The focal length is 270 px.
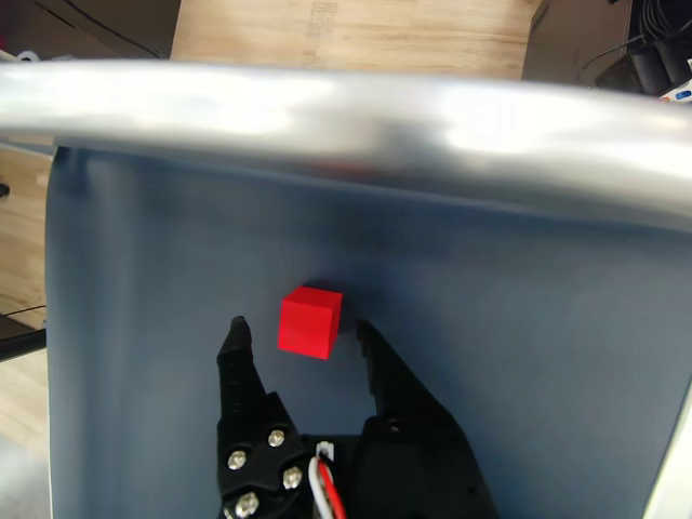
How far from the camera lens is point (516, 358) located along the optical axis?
137 millimetres

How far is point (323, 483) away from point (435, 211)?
12.2 cm

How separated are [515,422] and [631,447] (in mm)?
56

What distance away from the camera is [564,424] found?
0.134 m

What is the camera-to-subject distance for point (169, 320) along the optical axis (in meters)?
0.183

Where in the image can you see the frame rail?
[346,118]

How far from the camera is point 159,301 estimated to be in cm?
18.3

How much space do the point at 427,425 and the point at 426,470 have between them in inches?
0.49

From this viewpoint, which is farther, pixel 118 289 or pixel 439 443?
pixel 118 289

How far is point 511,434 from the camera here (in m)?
0.140

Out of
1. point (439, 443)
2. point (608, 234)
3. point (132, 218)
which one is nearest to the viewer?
point (439, 443)

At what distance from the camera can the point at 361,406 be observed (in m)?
0.156

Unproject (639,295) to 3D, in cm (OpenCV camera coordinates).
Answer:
(14.2, 1.7, 12.4)

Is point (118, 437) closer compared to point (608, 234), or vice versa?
point (608, 234)

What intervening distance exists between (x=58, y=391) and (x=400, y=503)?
25.7 cm

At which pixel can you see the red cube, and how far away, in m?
(310, 321), 0.130 m

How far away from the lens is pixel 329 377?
0.158m

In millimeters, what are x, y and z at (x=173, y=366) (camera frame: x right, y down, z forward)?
(-115, 74, 185)

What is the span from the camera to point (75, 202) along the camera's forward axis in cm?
17.5
